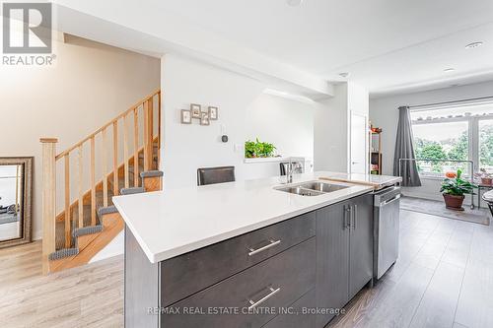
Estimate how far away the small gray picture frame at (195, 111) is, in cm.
302.5
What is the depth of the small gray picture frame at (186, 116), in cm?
293.8
